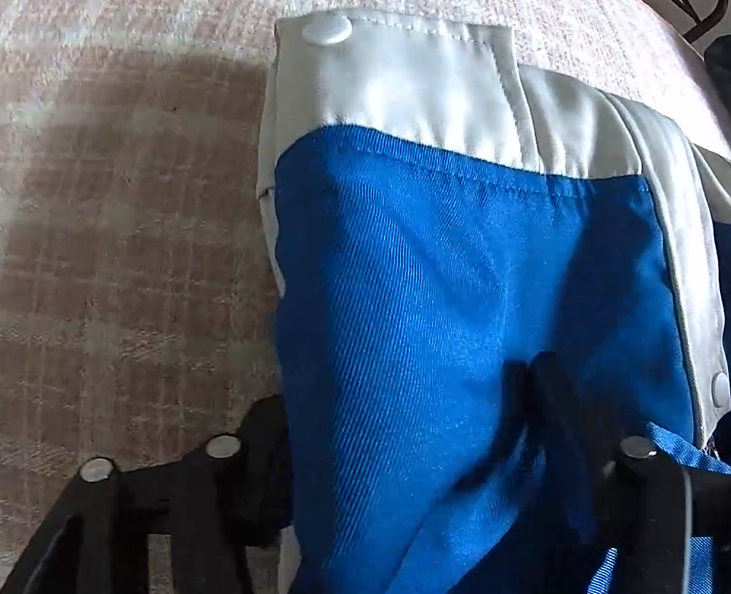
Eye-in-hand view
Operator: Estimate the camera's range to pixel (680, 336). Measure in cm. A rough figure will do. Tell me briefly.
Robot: About 13 cm from the camera.
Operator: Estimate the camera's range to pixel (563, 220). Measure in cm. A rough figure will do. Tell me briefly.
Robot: About 13 cm from the camera.
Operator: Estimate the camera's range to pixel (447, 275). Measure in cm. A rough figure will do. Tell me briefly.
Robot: About 10 cm from the camera.
